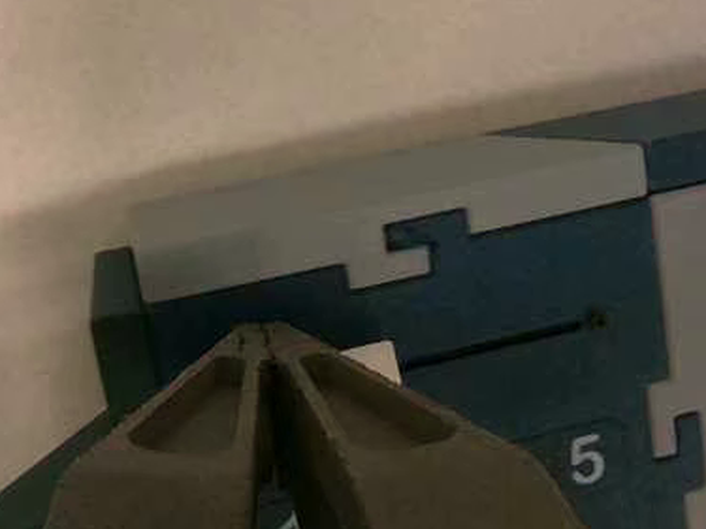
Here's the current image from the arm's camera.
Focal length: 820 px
What is the depth value of pixel (x=464, y=168)? Roughly is fine.

17 centimetres

From this vantage point, how far off is pixel (x=629, y=480)? Roughly is fine.

18 centimetres

Is pixel (x=38, y=194) less than 11 centimetres away from where the picture was taken?

no

How do pixel (x=388, y=185) and pixel (x=2, y=25) compare, which is closer to the camera?

pixel (x=388, y=185)

Pixel (x=245, y=66) or pixel (x=400, y=458): which one is farther away from the camera?

pixel (x=245, y=66)

Measure how far pixel (x=464, y=168) and pixel (x=629, y=480) are from each other. Roughly is fine.

7 centimetres

